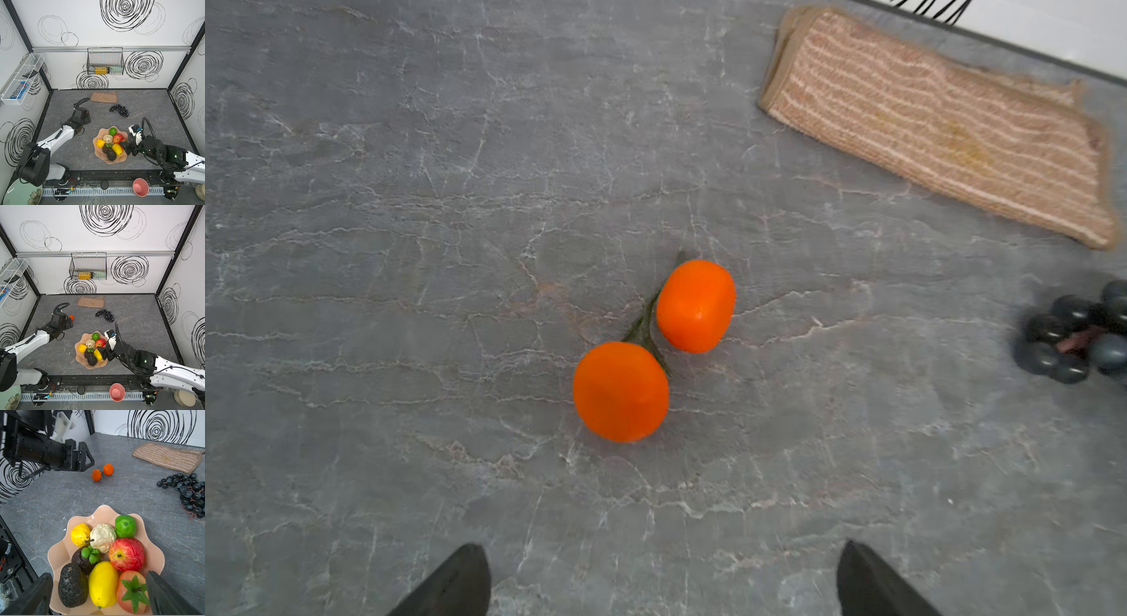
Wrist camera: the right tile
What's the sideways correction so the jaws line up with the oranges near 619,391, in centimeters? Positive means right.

-1.7

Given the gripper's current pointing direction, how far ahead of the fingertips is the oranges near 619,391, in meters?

0.087

